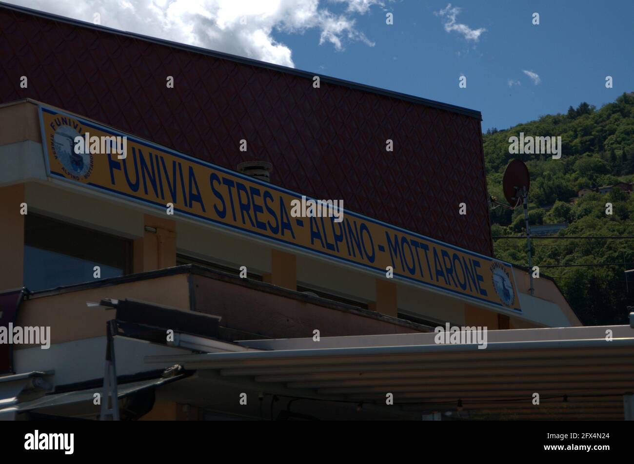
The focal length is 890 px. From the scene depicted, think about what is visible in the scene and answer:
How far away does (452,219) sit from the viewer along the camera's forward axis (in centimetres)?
2327

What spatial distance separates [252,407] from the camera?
11000 mm

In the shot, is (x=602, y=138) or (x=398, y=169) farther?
(x=602, y=138)

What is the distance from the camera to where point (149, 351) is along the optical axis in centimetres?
1046

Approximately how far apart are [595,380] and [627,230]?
4408cm

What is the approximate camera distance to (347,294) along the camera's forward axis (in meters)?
17.7

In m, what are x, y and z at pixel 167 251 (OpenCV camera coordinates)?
(-2.39, 0.31, 14.20)

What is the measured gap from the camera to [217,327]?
988 cm

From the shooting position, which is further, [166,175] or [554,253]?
[554,253]

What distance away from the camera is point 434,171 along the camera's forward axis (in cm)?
2305

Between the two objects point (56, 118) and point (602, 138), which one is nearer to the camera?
point (56, 118)

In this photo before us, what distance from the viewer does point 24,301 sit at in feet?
37.4

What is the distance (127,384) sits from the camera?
1016 cm

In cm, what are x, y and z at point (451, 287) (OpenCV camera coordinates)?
(283, 116, 1869)

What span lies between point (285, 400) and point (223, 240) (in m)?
4.98

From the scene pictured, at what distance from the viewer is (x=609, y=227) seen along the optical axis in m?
51.3

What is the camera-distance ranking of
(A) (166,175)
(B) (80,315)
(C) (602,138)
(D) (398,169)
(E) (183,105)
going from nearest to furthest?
(B) (80,315) < (A) (166,175) < (E) (183,105) < (D) (398,169) < (C) (602,138)

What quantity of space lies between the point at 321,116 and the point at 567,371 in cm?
1268

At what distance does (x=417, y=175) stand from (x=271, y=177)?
16.3ft

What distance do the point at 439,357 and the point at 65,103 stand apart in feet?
32.2

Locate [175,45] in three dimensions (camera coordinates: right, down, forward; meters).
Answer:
(-2.79, -3.68, 17.53)

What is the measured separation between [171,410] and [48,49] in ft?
26.0

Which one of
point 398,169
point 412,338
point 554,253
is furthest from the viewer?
point 554,253
